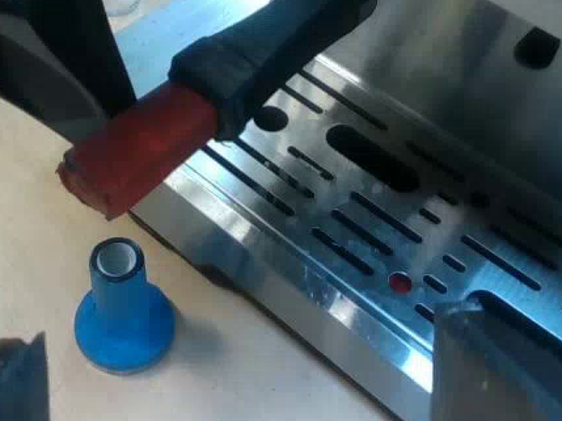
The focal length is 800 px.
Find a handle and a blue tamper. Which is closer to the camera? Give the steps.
Handle: at (277, 38), depth ≈ 25.7 cm
Blue tamper: at (123, 314), depth ≈ 37.8 cm
Compare the depths: 25.7 < 37.8
Answer: handle
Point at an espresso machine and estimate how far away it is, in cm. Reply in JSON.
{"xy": [499, 117], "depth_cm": 39.9}
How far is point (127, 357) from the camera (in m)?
0.393
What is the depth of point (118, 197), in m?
0.216
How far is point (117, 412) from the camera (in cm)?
39.0
